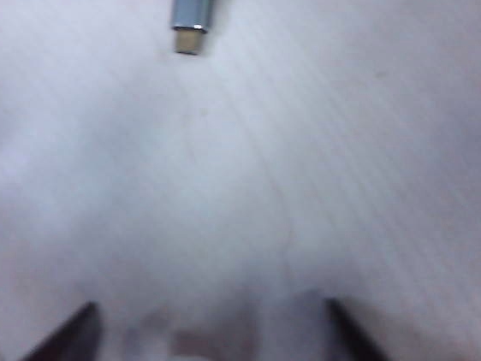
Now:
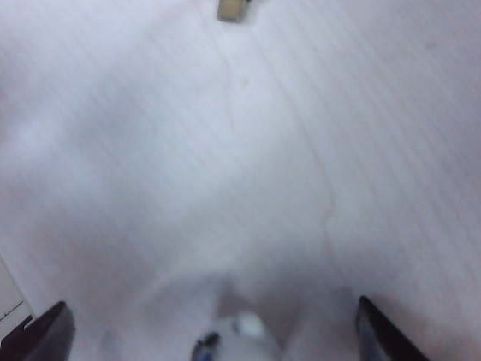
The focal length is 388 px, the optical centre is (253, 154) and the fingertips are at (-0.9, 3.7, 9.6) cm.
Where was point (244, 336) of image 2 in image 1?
out of view
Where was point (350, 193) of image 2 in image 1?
[308, 221]
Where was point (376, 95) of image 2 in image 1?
[330, 123]
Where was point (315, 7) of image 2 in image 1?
[269, 39]
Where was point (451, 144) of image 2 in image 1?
[404, 171]
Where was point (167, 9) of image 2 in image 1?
[126, 42]
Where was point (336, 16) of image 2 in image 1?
[290, 47]
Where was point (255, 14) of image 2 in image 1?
[212, 46]
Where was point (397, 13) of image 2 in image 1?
[349, 43]
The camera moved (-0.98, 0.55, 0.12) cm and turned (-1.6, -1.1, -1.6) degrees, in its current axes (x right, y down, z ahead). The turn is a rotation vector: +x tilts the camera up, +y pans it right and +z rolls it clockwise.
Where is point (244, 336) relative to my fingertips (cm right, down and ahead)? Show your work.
In image 1: out of view, so can't triangulate
Depth: about 10.8 cm
Right of the camera = (x - centre x) * depth / focal length = (244 - 253) * 10.8 / 388 = -0.3 cm
Down from the camera = (y - centre y) * depth / focal length = (336 - 154) * 10.8 / 388 = 5.1 cm
Offset = (right, down, depth) - fingertips = (-0.3, 5.1, 10.8) - (-0.9, 3.7, 9.6) = (0.6, 1.4, 1.2) cm
Between the fingers? maybe
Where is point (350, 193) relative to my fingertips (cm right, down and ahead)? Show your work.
In image 1: (308, 221)
Lens distortion: small
Without the rotation = (308, 221) rotated by (1.6, 1.1, 1.6) degrees = (314, 212)
Disparity in x = 314 - 350 = -36 px
Pixels from centre = 314 - 253 = 61 px
Depth = (focal length * move right - pixels from centre * move ahead) / disparity = (388 * (-0.98) - 61 * 0.12) / (-36) = (-380.24 - 7.32) / (-36) = -387.56 / (-36) = 10.8 cm
Right of the camera = (x - centre x) * depth / focal length = (350 - 253) * 10.8 / 388 = 2.7 cm
Down from the camera = (y - centre y) * depth / focal length = (193 - 154) * 10.8 / 388 = 1.1 cm
Offset = (right, down, depth) - fingertips = (2.7, 1.1, 10.8) - (-0.9, 3.7, 9.6) = (3.6, -2.6, 1.2) cm
Between the fingers? no
